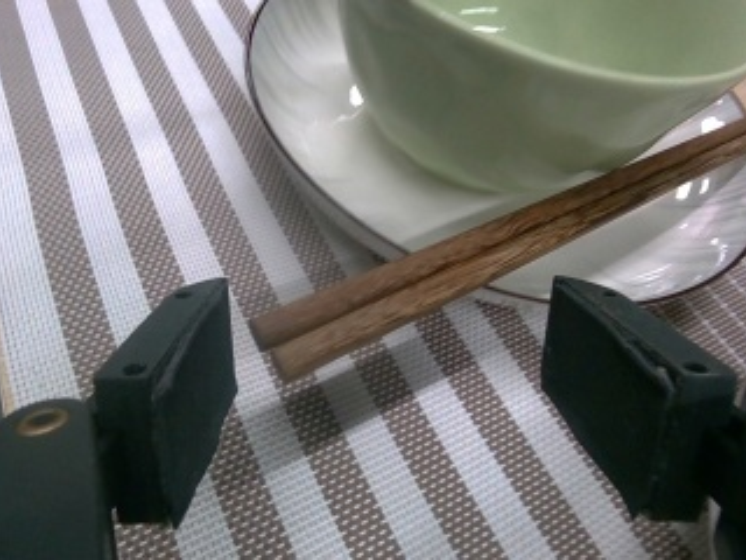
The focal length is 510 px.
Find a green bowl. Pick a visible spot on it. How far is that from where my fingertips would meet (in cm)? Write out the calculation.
Where the fingertips would meet: at (384, 313), depth ≈ 11.4 cm
Green bowl: at (549, 80), depth ≈ 10.9 cm
Ahead = object depth − fingertip depth = 10.9 − 11.4 = -0.5 cm
Right of the fingertips ≈ 3.6 cm
Down from the fingertips ≈ -5.1 cm
Total distance = √(ahead² + right² + down²) = √((-0.5)² + 3.6² + (-5.1)²) = 6.3 cm
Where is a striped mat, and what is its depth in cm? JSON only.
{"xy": [82, 176], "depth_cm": 16.3}
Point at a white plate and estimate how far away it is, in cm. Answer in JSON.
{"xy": [313, 129], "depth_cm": 17.8}
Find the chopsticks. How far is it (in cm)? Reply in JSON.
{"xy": [500, 241], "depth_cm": 12.7}
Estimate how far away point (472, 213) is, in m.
0.17
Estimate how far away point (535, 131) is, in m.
0.12
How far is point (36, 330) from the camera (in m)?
0.13
